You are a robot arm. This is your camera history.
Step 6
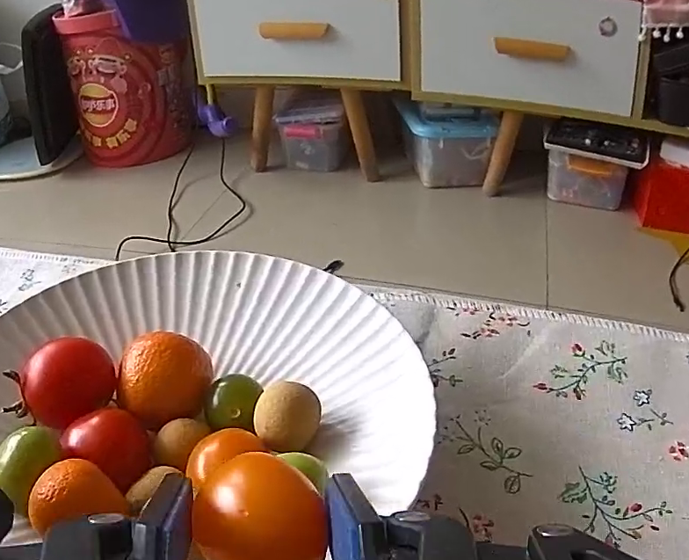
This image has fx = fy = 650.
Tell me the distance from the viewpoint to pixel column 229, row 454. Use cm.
21.1 centimetres.
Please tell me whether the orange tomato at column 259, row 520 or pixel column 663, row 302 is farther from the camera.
Pixel column 663, row 302.
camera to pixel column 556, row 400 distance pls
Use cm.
27.8 centimetres.
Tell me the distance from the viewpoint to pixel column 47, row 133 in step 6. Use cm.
122.4 centimetres.
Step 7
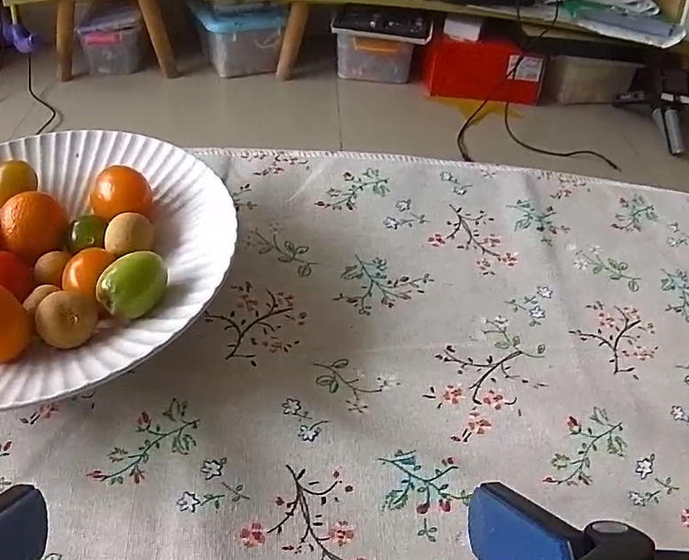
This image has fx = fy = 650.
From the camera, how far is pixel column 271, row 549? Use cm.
23.0 centimetres.
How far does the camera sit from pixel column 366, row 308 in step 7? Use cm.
33.1 centimetres.
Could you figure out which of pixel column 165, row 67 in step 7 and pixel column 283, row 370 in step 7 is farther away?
Pixel column 165, row 67 in step 7.
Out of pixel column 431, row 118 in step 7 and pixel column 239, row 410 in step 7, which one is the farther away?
Pixel column 431, row 118 in step 7.
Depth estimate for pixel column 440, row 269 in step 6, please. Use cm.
95.3 centimetres.
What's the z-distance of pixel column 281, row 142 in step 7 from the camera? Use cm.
104.5 centimetres.
